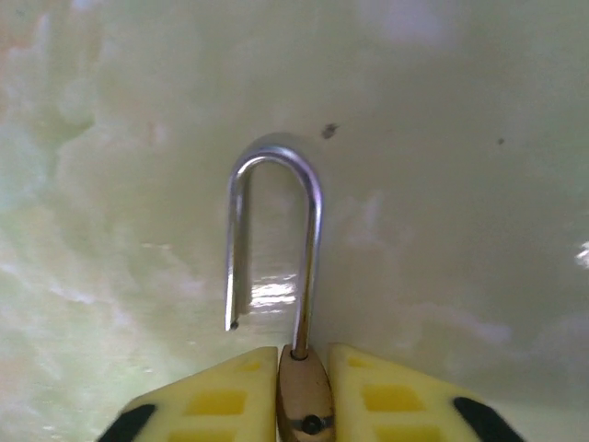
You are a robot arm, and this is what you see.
The distance between the lens and point (436, 146) is seven centimetres.
Measured from the camera, the padlock at (306, 397) is eight centimetres away.
The silver shackle at (273, 152) is at a depth of eight centimetres.
Point (341, 280) is at a depth of nine centimetres.
Weighing point (159, 399) against point (363, 320) for camera distance, the nearer is point (159, 399).
As far as I can tell, point (323, 389) is eight centimetres from the camera.
The photo places point (399, 387) at a depth of seven centimetres.
Along the camera's viewing axis, point (390, 149) is seven centimetres out.
